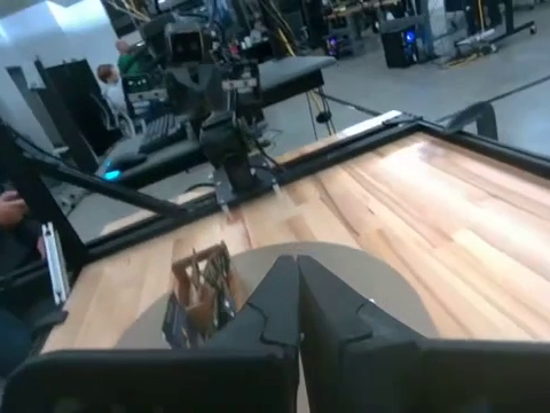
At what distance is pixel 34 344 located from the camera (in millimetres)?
541

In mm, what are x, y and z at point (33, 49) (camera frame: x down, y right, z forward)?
(-1961, -3023, 4490)

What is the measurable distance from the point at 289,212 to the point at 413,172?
21.4 centimetres

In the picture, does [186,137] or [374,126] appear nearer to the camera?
[374,126]

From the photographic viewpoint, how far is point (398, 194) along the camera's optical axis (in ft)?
1.878

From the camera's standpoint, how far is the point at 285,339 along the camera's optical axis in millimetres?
60

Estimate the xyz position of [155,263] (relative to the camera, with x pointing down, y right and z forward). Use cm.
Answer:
(9.9, -20.9, 63.7)

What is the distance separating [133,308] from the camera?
0.536m

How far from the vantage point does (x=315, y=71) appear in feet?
3.367

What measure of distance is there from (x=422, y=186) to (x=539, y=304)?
26.7cm

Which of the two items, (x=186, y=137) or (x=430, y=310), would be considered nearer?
(x=430, y=310)

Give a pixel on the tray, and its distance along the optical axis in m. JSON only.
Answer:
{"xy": [197, 290], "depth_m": 0.429}

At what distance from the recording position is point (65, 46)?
459.3cm

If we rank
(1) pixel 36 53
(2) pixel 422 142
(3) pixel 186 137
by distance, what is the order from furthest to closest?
(1) pixel 36 53, (3) pixel 186 137, (2) pixel 422 142

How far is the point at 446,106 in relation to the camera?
3302mm

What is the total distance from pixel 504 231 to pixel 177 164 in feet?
2.666

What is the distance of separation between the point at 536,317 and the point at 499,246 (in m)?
0.104

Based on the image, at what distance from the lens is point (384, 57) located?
227.96 inches
